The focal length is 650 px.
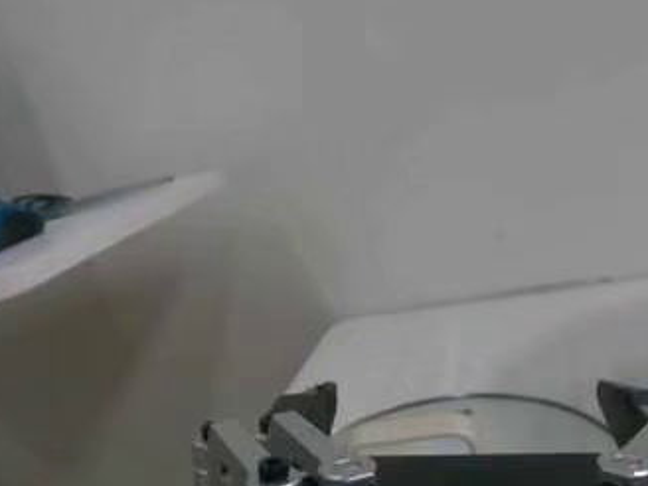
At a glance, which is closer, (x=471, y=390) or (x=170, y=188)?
(x=471, y=390)

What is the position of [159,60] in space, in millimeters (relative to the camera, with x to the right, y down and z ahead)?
(-183, -209, 781)

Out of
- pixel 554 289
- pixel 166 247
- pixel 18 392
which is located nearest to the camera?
pixel 554 289

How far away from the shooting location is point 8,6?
32.42 inches

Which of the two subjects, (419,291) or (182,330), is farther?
(182,330)

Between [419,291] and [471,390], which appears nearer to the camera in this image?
[471,390]

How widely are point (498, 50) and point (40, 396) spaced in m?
0.78

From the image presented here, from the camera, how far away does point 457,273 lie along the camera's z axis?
0.74m

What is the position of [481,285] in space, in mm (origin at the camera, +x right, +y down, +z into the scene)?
(183, 49, 735)

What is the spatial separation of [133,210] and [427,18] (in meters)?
0.35

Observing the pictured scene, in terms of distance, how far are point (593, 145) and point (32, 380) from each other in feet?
2.66

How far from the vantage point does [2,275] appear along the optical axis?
418 mm

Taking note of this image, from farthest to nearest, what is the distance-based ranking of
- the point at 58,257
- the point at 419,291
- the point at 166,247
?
1. the point at 166,247
2. the point at 419,291
3. the point at 58,257

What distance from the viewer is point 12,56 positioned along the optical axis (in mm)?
840

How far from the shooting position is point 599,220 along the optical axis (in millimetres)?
671

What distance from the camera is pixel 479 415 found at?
502 mm

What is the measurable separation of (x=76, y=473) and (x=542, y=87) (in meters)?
0.84

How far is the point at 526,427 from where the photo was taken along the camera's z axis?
0.47 meters

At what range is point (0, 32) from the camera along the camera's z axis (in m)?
0.84

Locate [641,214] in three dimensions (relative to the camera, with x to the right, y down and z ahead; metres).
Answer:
(0.342, -0.031, 0.655)

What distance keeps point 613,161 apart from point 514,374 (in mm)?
265

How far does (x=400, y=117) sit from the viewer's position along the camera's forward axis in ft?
2.33

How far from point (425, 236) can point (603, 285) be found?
0.678 feet
